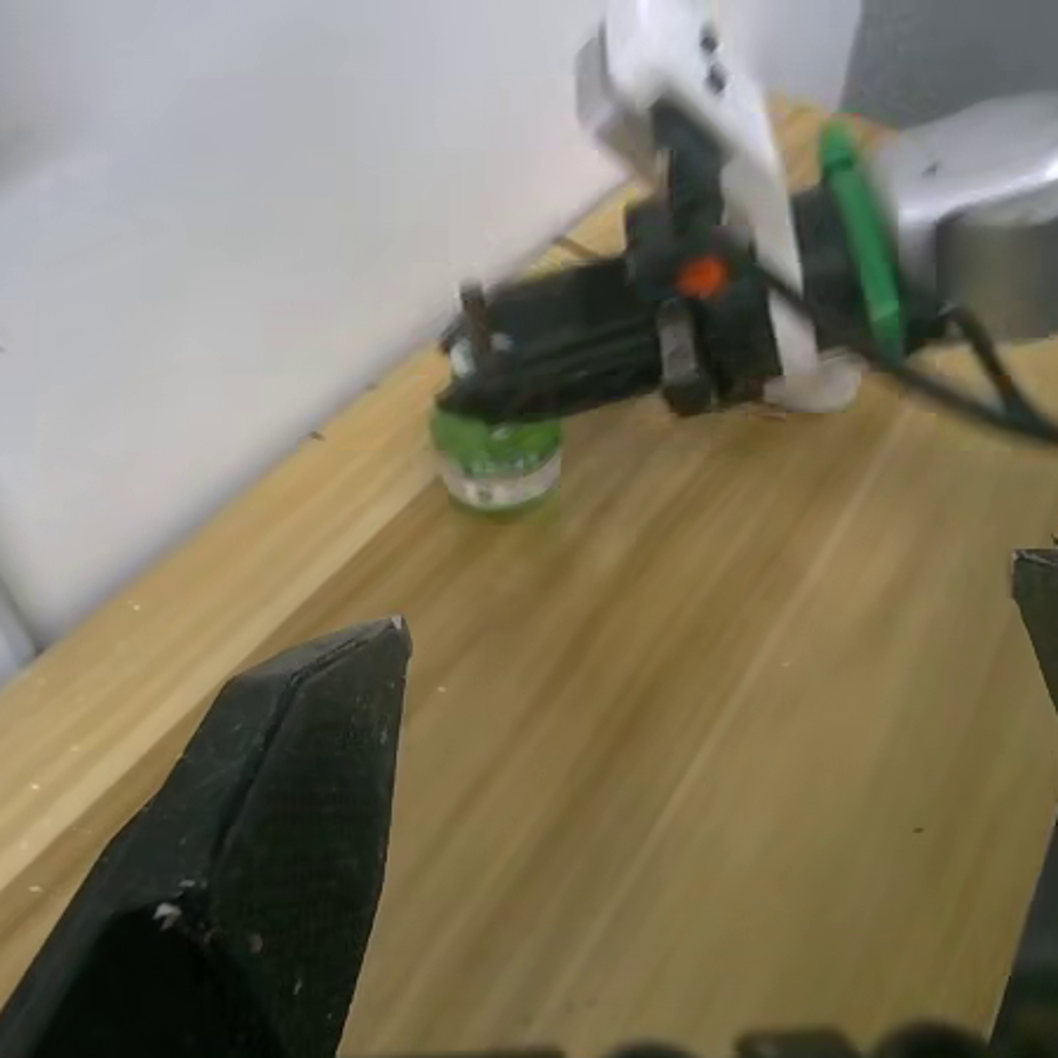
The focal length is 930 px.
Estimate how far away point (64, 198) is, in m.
0.238
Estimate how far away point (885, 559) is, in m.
0.324
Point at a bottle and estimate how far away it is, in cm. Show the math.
Location: (498, 456)
Edges: (438, 457), (559, 469)
Apparent size = √((559 - 438)² + (469 - 457)²) = 122 px
Actual size ≈ 4.1 cm
Depth = focal length · actual size / apparent size = 930 · 4.1 / 122 = 31.3 cm
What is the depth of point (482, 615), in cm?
29.5
